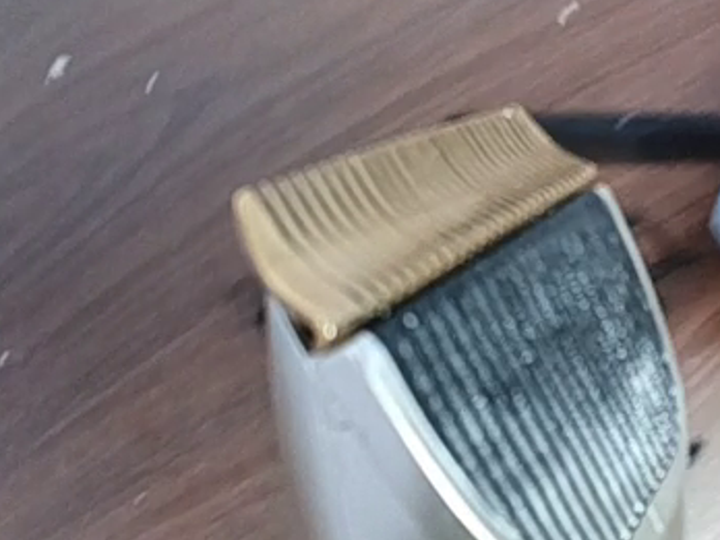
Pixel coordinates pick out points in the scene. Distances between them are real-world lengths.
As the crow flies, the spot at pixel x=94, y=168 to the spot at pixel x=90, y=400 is 105 millimetres.
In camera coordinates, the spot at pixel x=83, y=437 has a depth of 287 millimetres.
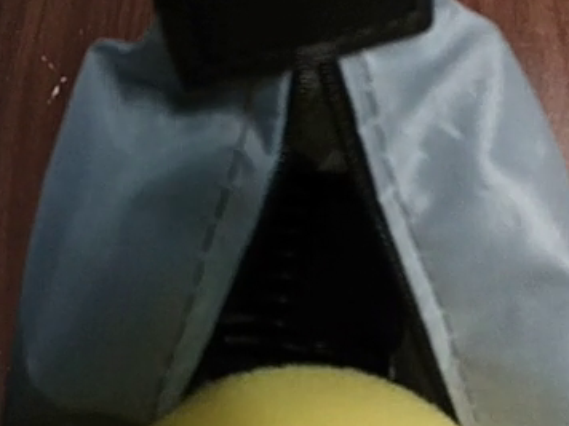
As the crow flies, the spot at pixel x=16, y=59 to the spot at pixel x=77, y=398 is 167 millimetres.
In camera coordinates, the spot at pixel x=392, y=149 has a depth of 68 millimetres.
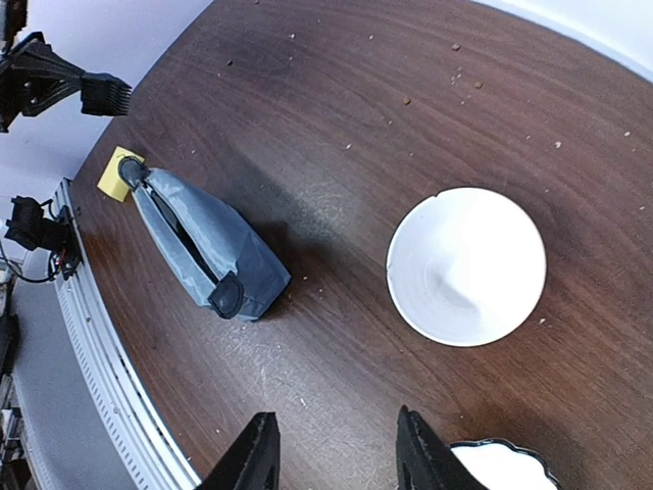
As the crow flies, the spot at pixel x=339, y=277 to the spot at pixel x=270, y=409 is 155 millimetres.
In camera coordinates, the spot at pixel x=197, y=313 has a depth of 393 millimetres.
